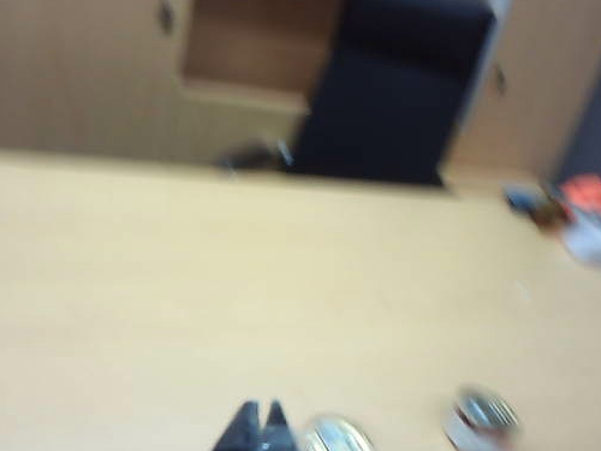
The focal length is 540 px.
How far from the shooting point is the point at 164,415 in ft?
1.529

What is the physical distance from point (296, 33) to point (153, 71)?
1.981ft

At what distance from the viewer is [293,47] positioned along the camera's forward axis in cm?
194.2

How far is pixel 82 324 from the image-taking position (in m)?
0.545

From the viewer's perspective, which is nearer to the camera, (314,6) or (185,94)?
(185,94)

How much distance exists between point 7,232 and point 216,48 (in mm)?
1346

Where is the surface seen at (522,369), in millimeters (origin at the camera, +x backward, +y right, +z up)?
(-643, 260, -169)

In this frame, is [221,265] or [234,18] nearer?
[221,265]

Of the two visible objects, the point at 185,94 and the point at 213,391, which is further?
the point at 185,94

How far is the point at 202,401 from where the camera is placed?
19.27 inches

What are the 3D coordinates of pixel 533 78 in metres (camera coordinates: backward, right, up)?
(-1.934, 0.838, 0.529)

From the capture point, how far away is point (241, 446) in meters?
0.085

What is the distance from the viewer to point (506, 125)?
6.535 feet

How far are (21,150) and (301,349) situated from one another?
1.280 metres

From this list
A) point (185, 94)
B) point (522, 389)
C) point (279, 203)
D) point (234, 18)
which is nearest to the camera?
point (522, 389)

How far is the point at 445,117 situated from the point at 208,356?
1.181m

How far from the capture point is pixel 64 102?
1.516 metres

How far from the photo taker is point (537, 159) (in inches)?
82.85

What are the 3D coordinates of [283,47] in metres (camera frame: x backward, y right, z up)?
(-1.929, -0.062, 0.636)

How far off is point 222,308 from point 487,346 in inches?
12.77

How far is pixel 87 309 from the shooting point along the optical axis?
56.6 cm

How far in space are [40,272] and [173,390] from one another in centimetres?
22.4

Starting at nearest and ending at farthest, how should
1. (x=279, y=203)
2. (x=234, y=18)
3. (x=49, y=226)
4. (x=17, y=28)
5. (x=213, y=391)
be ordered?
(x=213, y=391) → (x=49, y=226) → (x=279, y=203) → (x=17, y=28) → (x=234, y=18)
